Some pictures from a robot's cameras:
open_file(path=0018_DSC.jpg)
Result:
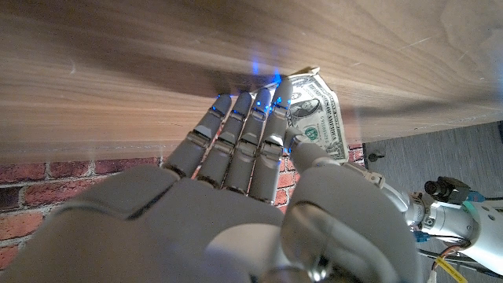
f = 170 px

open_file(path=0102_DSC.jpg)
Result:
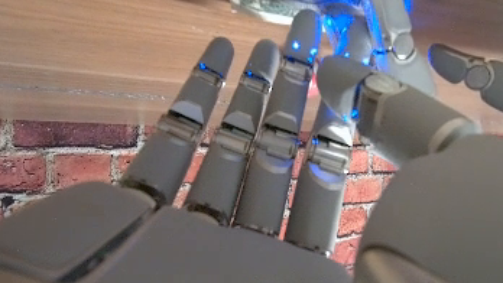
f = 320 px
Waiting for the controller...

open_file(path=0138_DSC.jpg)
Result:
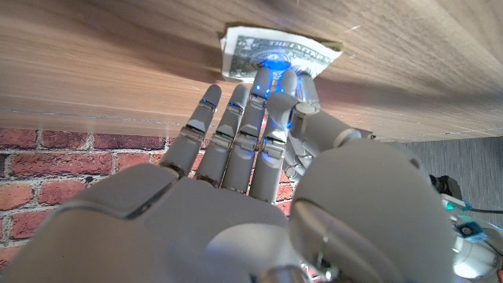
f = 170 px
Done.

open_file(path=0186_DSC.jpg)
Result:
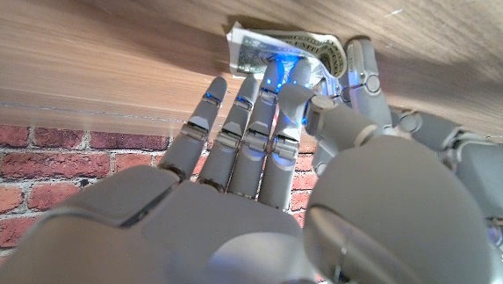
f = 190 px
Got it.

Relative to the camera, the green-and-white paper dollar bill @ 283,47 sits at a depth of 4.3 inches.
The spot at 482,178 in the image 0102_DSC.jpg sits 2.1 inches from the camera.
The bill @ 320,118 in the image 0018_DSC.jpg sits 5.7 inches from the camera.
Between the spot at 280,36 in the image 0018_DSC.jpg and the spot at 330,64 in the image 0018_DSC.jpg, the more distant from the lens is the spot at 330,64 in the image 0018_DSC.jpg.
